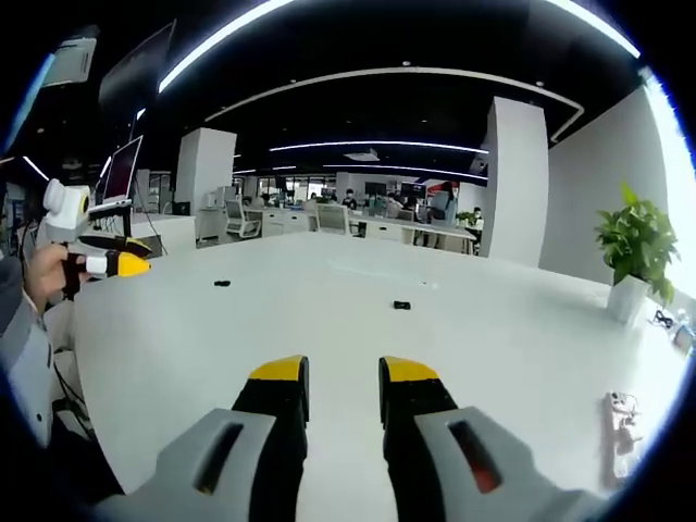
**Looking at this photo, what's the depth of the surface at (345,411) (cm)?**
16.6 centimeters

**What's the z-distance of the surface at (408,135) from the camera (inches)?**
156.4 inches

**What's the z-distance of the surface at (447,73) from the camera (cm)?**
177.4 centimeters

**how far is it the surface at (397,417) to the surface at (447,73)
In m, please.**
2.959 meters

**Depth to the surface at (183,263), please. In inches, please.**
19.8 inches

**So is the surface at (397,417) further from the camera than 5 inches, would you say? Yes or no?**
No

